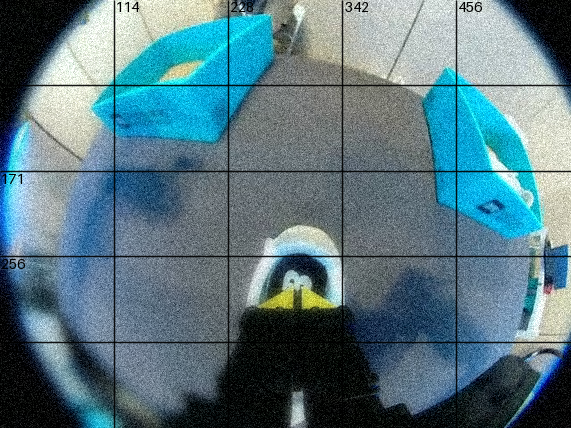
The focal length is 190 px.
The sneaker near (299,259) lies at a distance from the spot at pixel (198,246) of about 17.3 centimetres.
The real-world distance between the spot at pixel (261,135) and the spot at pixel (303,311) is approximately 28.5 centimetres.
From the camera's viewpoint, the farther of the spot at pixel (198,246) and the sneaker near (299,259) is the spot at pixel (198,246).
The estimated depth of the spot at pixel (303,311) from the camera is 8.2 centimetres.
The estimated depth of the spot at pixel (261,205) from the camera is 26.2 centimetres.
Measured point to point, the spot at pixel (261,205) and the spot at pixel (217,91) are 19.3 centimetres apart.
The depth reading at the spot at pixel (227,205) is 25.9 centimetres.
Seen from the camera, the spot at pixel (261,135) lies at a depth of 28.9 centimetres.
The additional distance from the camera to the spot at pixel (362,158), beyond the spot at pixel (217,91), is 7.1 centimetres.
